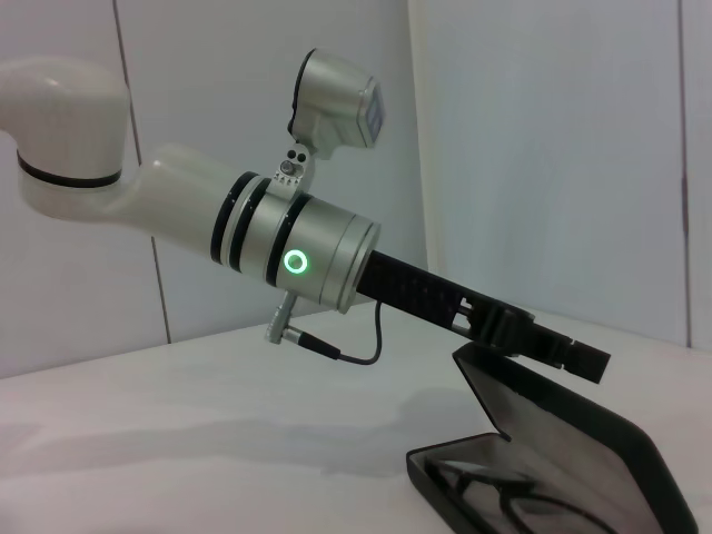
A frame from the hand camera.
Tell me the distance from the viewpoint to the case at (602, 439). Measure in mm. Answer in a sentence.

It's roughly 306 millimetres from the lens.

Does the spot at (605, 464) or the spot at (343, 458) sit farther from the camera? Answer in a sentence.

It's the spot at (343, 458).

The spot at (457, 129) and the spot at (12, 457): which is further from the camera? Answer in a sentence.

The spot at (457, 129) is deeper.

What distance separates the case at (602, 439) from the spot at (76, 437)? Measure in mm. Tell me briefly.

Straight line: 415 millimetres.

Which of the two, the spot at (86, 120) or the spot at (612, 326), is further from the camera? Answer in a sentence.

The spot at (612, 326) lies farther out.

